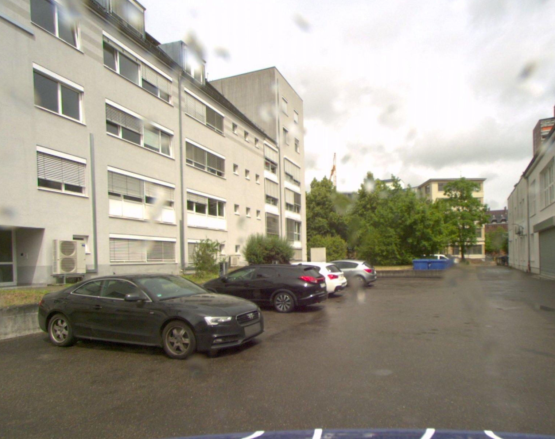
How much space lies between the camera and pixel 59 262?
44.2ft

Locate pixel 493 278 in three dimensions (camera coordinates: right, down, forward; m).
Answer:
(15.36, 4.07, 21.32)

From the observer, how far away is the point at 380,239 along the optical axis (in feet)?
98.4

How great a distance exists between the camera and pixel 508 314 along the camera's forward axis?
8.50 meters

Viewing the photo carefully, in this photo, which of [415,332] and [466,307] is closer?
[415,332]

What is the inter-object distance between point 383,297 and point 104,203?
1292cm

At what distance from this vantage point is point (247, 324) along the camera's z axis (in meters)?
5.67

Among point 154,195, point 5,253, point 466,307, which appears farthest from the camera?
point 154,195

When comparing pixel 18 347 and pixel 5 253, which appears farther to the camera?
pixel 5 253

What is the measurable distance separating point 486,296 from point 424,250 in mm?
19711

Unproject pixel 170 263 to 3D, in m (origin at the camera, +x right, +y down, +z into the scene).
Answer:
(-5.86, 2.60, 19.57)

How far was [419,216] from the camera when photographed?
2780 cm

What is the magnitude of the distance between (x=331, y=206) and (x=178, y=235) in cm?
2985

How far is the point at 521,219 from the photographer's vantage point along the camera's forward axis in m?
30.6

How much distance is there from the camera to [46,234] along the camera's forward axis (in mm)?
13840

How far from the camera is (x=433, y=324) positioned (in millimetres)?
7322

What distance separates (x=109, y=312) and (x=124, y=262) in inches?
461

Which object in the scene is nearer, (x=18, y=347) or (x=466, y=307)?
(x=18, y=347)

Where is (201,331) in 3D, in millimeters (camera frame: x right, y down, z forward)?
(-1137, 1744, 5159)

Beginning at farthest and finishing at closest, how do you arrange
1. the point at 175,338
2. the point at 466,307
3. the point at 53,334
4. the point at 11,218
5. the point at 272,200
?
the point at 272,200
the point at 11,218
the point at 466,307
the point at 53,334
the point at 175,338

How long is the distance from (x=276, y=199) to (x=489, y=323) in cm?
2653

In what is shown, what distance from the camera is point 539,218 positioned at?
905 inches

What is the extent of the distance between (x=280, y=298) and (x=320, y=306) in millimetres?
1285
